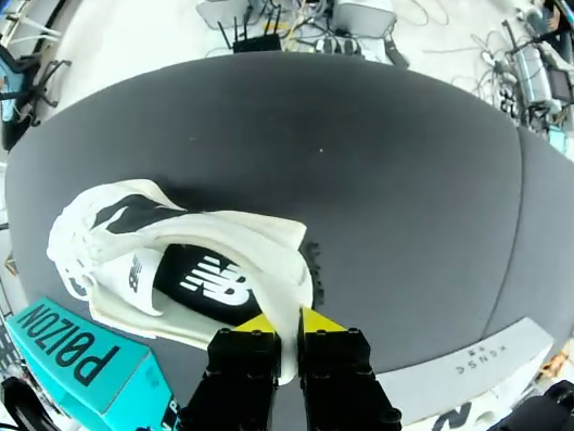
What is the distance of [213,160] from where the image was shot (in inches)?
8.76

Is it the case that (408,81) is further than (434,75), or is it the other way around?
(434,75)

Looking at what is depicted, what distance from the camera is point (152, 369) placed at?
257 mm

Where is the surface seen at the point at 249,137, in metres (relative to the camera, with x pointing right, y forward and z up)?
(-0.038, 0.217, 0.078)

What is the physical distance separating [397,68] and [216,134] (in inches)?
8.32

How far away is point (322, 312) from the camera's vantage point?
0.243 meters

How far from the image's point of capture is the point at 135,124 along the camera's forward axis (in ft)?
0.722

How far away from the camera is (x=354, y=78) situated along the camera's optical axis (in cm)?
20.1

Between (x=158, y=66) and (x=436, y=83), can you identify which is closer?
(x=436, y=83)

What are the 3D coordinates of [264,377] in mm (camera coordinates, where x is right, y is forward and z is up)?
(-8, 67, -57)

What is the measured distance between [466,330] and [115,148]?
56.7 centimetres

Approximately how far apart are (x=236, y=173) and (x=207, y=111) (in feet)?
0.249

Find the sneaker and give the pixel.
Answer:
(177, 271)

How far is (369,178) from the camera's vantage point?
217 millimetres

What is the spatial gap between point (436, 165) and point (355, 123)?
0.103m

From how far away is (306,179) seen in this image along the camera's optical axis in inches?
8.69

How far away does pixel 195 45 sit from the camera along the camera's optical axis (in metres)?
0.875

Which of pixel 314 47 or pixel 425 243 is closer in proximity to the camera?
pixel 425 243
